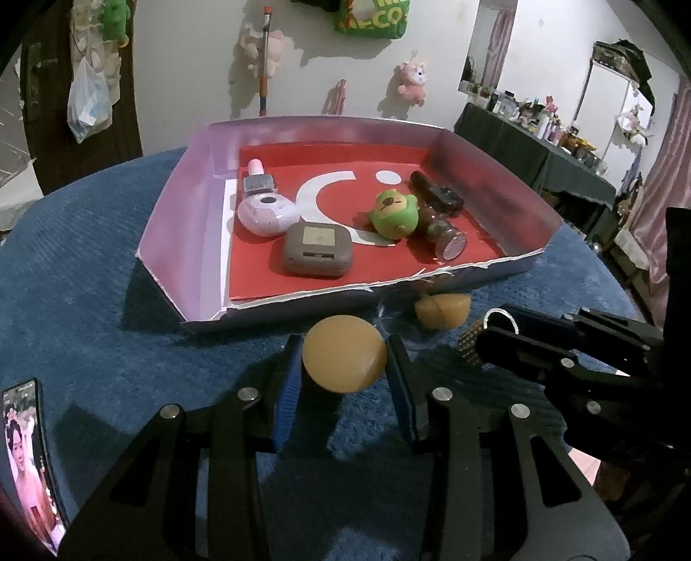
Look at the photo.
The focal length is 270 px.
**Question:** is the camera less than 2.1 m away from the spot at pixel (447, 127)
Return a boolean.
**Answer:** true

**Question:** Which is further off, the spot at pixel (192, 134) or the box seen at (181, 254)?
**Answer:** spot at pixel (192, 134)

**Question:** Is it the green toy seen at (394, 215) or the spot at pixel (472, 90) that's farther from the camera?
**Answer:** spot at pixel (472, 90)

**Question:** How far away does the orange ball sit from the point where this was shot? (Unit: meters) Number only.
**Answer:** 0.11

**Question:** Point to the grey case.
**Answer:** (317, 250)

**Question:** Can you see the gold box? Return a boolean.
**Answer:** false

